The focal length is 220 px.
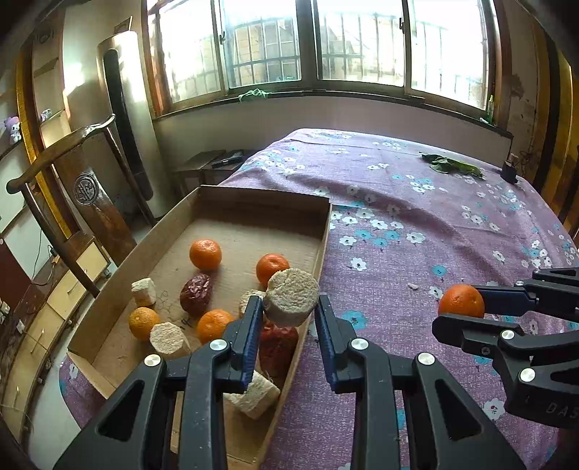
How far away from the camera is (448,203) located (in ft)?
1.091

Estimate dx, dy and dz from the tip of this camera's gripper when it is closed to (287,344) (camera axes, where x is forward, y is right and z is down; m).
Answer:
(0.026, -0.001, 0.041)

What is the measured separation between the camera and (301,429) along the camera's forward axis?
125mm

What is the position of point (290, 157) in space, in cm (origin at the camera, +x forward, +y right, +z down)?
(51.0, 0.2, -21.0)

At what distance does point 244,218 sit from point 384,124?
1191 mm

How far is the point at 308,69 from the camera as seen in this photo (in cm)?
111.0

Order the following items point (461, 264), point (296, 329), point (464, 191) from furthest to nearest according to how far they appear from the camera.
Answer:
point (464, 191), point (461, 264), point (296, 329)

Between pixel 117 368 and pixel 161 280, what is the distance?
0.119m

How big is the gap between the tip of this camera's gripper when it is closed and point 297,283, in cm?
2.6

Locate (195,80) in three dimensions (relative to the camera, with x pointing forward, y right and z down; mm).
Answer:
(1408, -803, -1409)

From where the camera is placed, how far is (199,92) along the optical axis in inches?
58.14

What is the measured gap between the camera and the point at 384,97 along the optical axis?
98.2cm

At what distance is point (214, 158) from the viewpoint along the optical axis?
141.4 centimetres

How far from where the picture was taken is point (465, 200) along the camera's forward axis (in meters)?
0.339

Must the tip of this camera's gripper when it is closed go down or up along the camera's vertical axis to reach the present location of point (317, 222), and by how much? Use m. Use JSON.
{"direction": "up", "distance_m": 0.063}

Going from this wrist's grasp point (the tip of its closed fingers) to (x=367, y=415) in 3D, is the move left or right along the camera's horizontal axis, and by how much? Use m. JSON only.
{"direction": "right", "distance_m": 0.022}

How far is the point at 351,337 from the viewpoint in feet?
0.284

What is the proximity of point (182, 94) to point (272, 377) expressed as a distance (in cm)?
220.3

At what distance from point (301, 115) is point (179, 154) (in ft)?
3.627

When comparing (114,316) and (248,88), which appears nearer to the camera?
(114,316)

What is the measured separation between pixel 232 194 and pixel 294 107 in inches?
46.14

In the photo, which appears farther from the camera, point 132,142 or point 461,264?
point 132,142

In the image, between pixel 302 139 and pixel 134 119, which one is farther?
pixel 134 119

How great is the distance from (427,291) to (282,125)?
4.517 feet

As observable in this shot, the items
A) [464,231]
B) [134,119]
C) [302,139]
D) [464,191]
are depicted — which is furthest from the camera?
[134,119]

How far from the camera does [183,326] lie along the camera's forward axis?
0.616 feet

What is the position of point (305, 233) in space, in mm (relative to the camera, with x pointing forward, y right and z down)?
(289, 21, -13)
